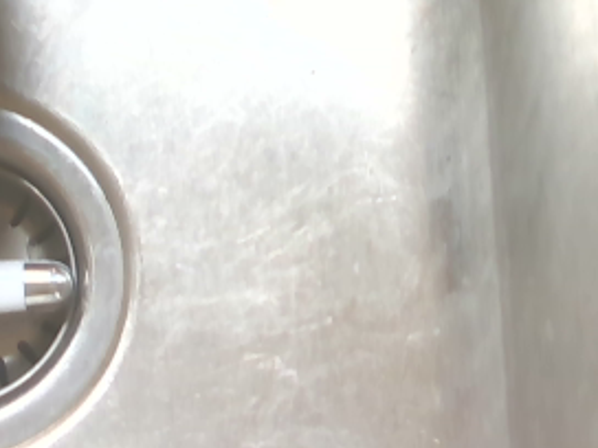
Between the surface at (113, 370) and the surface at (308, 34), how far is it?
11.9cm.
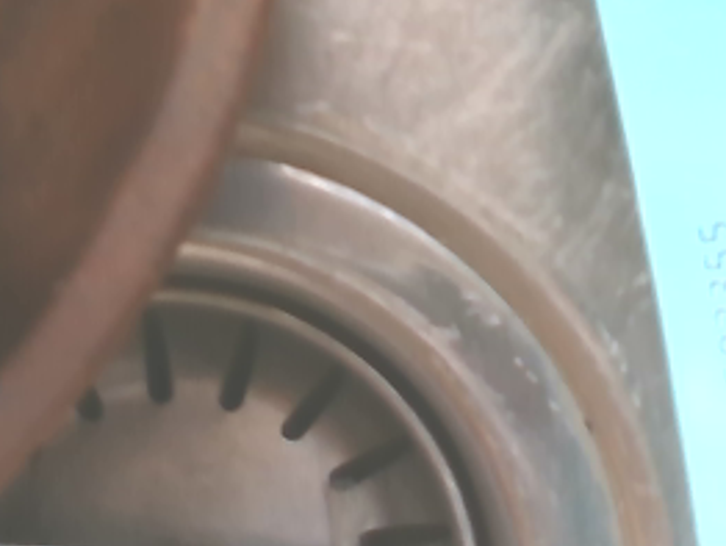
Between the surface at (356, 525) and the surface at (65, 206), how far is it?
6.7cm.
